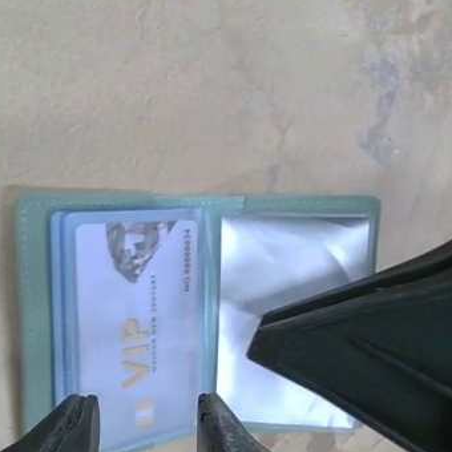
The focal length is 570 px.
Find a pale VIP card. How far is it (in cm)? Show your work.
Pixel: (137, 293)
Edge pixels: (136, 223), (140, 437)
Size in the image = √((140 - 136)² + (437 - 223)²) = 214 px
Actual size ≈ 8.8 cm
Distance = focal length · actual size / size in the image = 570 · 8.8 / 214 = 23.4 cm
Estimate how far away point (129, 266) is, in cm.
22.3
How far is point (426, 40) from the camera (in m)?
0.323
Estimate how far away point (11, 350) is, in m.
0.199
